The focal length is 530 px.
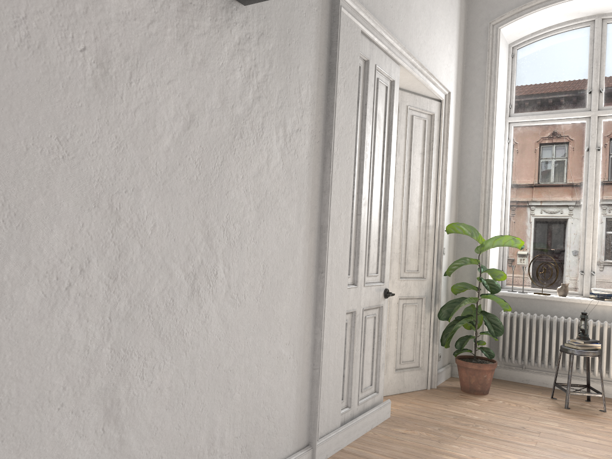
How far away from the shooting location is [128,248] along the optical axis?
1977 mm

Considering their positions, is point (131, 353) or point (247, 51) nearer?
point (131, 353)

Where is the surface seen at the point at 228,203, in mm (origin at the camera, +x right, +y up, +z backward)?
(-362, 142, -2461)

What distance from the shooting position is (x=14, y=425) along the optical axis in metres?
1.63

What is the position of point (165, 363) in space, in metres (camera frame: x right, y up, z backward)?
(-0.57, -0.53, -2.16)

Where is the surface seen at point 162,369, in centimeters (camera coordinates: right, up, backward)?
(-58, -55, -215)

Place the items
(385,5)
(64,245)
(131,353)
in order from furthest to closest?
1. (385,5)
2. (131,353)
3. (64,245)

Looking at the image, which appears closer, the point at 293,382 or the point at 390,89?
the point at 293,382

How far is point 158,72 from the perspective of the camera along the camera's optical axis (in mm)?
2073

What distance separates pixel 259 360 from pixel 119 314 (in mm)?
955

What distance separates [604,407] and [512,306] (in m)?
1.33

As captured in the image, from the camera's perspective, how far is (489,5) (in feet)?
18.7

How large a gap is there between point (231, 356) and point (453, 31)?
14.2ft

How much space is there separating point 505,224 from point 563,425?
7.83ft

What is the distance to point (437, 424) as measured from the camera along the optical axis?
4118mm

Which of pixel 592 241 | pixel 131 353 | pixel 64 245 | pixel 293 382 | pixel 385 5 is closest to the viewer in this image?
pixel 64 245

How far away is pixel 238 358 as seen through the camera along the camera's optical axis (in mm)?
2574

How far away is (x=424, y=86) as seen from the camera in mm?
4813

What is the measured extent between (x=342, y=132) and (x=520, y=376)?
3.69 meters

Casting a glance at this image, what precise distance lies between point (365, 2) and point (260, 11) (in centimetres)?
128

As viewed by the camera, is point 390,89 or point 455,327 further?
point 455,327

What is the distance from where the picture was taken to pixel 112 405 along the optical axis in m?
1.94

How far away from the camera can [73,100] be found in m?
1.76
